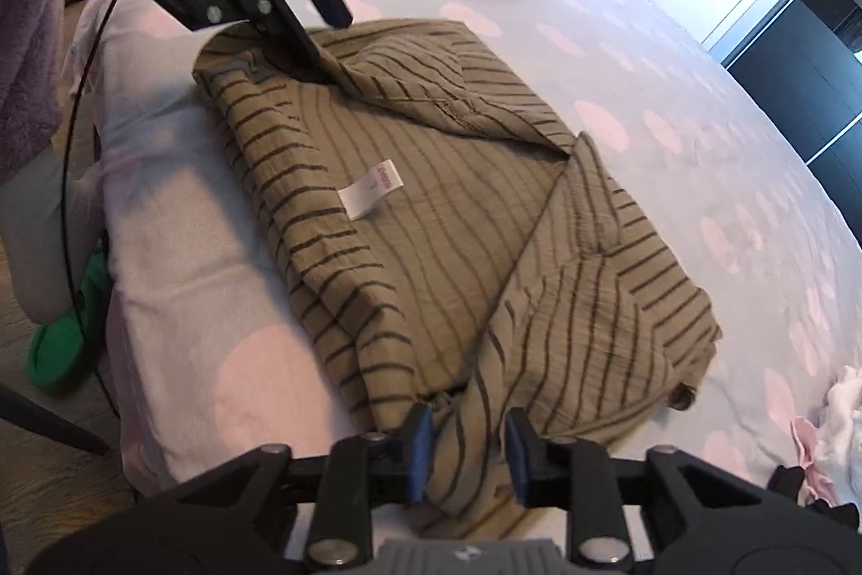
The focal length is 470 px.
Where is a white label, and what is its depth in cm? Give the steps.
Pixel: (360, 198)
Opposite edges: (344, 207), (397, 172)
Size in pixels = √((397 - 344)² + (207 - 172)²) = 64 px
Real size ≈ 2.9 cm
Depth = focal length × real size / size in pixels = 470 × 2.9 / 64 = 21.3 cm
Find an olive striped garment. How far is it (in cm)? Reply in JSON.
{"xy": [507, 278], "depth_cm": 21.6}
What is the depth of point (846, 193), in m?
1.74
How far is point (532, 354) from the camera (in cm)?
19.6
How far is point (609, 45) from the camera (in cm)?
64.8
